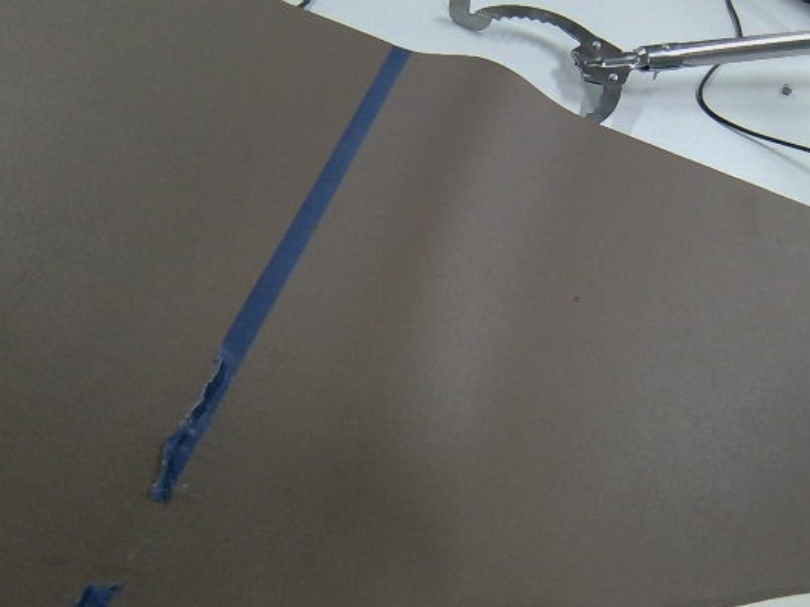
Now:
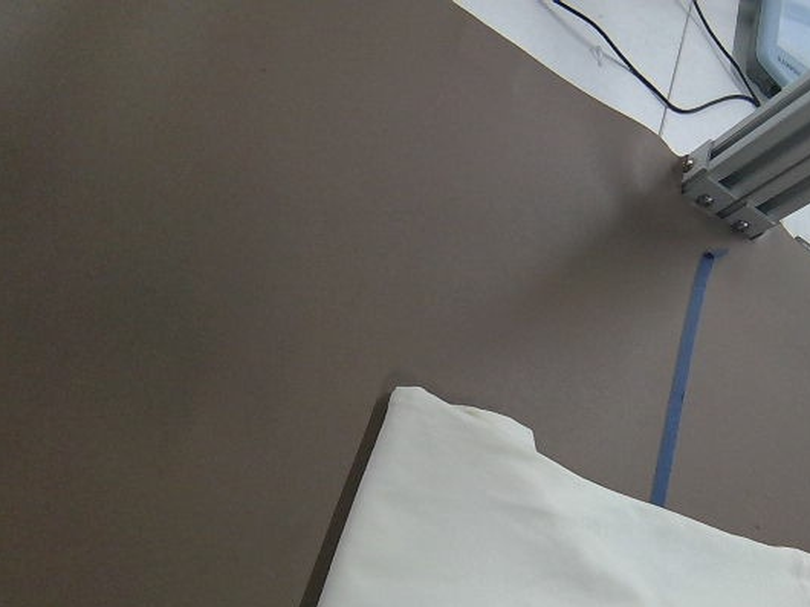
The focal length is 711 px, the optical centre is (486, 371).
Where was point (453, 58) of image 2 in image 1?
[753, 236]
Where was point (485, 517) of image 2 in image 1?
out of view
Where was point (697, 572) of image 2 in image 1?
out of view
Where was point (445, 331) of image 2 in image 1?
out of view
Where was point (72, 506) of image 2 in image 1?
out of view
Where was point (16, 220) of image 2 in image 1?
[375, 520]
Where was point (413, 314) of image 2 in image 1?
[801, 550]
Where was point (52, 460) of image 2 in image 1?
out of view
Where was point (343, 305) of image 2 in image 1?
[722, 554]
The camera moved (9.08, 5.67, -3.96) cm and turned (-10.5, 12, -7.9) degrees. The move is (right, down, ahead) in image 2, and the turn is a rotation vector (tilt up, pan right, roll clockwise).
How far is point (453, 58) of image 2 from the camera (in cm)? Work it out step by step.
Same point in image 1: (753, 236)
Lens distortion: small
Without the rotation = (753, 236) rotated by (10.5, -12, 7.9) degrees = (626, 135)
Parallax in x = 626 - 453 = 173 px
Pixels from centre = 626 - 486 = 140 px
Depth = (focal length · move right - pixels from centre · move ahead) / parallax = (711 · 9.08 - 140 · (-3.96)) / 173 = (6455.88 - (-554.4)) / 173 = 7010.28 / 173 = 40.5 cm
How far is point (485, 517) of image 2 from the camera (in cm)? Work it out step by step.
Same point in image 1: out of view, so can't triangulate
Estimated depth ≈ 33.6 cm
